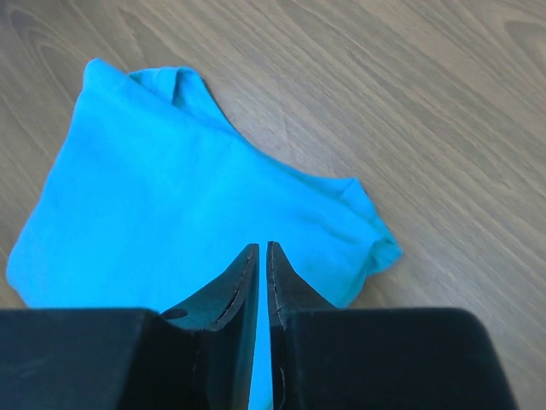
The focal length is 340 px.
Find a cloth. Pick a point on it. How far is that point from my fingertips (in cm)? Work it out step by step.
Where the fingertips would meet: pixel (262, 251), depth ~ 14.9 cm
Cloth: pixel (156, 194), depth ~ 24.7 cm
Ahead = object depth - fingertip depth = 24.7 - 14.9 = 9.8 cm
Right of the fingertips ~ -8.1 cm
Down from the fingertips ~ -2.9 cm
Straight-line distance = sqrt(ahead**2 + right**2 + down**2) = sqrt(9.8**2 + (-8.1)**2 + (-2.9)**2) = 13.0 cm
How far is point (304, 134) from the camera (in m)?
0.237
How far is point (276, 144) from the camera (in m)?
0.243
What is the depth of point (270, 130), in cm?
24.5
